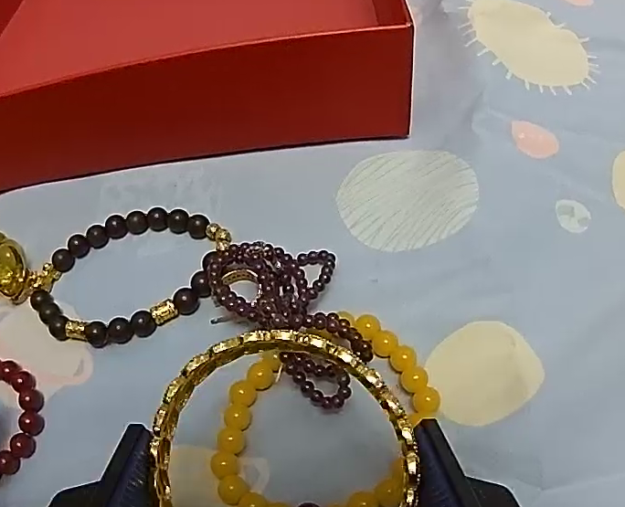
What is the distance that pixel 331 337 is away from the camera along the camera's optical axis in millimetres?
162

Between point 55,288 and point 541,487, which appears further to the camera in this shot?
point 55,288

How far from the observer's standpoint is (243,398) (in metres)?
0.155

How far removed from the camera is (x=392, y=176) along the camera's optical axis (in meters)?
0.198

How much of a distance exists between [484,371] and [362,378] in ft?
0.154

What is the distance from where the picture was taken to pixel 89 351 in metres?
0.173

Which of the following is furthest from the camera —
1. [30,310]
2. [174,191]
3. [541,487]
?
[174,191]

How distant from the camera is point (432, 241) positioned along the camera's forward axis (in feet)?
0.590

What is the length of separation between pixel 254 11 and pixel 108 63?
80mm

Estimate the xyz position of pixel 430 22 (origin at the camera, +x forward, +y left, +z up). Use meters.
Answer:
(0.240, -0.055, 0.106)

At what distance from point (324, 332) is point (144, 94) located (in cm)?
10.2

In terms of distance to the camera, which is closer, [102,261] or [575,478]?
[575,478]

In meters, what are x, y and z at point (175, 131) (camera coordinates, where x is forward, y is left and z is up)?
(0.200, 0.049, 0.045)

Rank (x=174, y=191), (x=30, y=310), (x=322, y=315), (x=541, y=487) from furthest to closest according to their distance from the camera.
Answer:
(x=174, y=191)
(x=30, y=310)
(x=322, y=315)
(x=541, y=487)

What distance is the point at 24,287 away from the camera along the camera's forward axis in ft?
0.620

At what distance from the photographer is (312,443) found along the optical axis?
147 millimetres

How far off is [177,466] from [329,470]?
0.140ft

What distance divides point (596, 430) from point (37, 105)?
0.211 metres

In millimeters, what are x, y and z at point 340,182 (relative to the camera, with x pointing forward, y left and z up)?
(200, -10, 25)

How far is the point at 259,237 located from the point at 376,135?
59 millimetres

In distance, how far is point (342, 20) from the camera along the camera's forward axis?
0.852 feet

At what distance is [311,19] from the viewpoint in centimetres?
26.3

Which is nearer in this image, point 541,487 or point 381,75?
point 541,487
